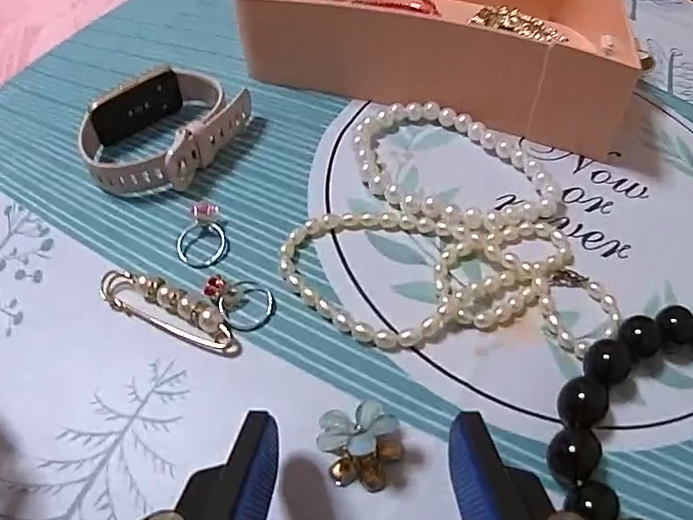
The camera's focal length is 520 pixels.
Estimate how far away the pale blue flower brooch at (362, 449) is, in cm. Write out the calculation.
True size ≈ 2.1 cm
Endpoints: (353, 415), (374, 491)
Size in the image = sqrt((374 - 353)^2 + (491 - 415)^2) = 79 px
Distance from the camera = focal length * true size / size in the image = 520 * 2.1 / 79 = 13.8 cm
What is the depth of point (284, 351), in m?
0.152
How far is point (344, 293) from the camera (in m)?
0.163
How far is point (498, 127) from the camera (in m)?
0.208
